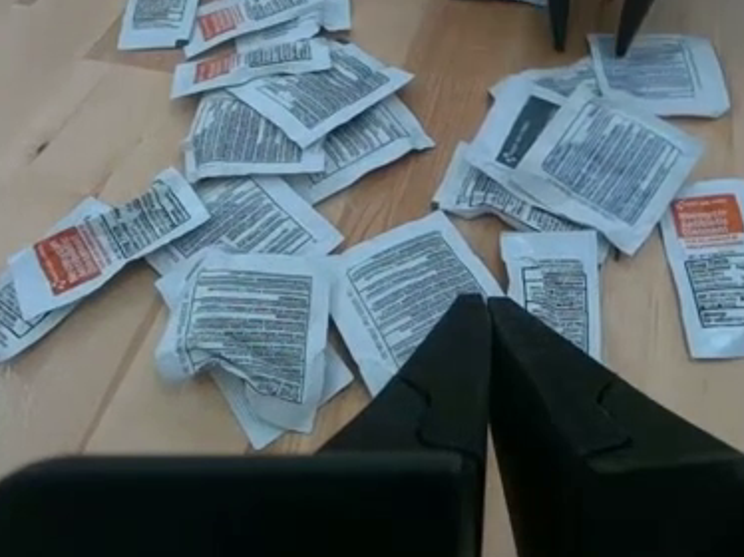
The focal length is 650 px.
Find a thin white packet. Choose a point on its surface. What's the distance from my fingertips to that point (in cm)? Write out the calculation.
Where the fingertips would meet: at (486, 321), depth ≈ 10.9 cm
Thin white packet: at (669, 72), depth ≈ 25.6 cm
Ahead = object depth - fingertip depth = 25.6 - 10.9 = 14.7 cm
Right of the fingertips ≈ 8.7 cm
Down from the fingertips ≈ -7.4 cm
Distance = sqrt(ahead^2 + right^2 + down^2) = sqrt(14.7^2 + 8.7^2 + (-7.4)^2) = 18.6 cm
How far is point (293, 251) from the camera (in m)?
0.21
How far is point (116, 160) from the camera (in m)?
0.24
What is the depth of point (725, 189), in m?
0.22
